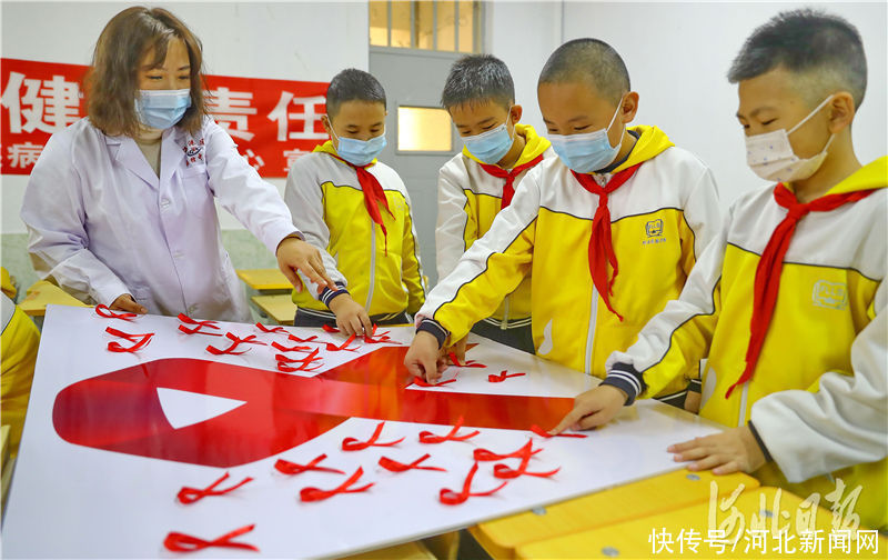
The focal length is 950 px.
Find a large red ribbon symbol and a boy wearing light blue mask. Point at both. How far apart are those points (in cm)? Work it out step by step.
Large red ribbon symbol: at (270, 408), depth ≈ 135.4 cm
Boy wearing light blue mask: at (586, 226), depth ≈ 159.9 cm
Difference in the image plane ≈ 55.7 cm
Depth difference = 159.9 − 135.4 = 24.5 cm
Total distance = √(difference in the image plane² + depth difference²) = √(55.7² + 24.5²) = 60.9 cm
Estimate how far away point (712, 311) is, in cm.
141.7
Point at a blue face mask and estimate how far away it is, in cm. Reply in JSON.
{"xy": [586, 148], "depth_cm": 158.7}
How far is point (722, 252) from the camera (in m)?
1.42
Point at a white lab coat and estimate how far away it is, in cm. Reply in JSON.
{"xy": [148, 218], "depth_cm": 185.6}
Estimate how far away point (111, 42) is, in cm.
179.0
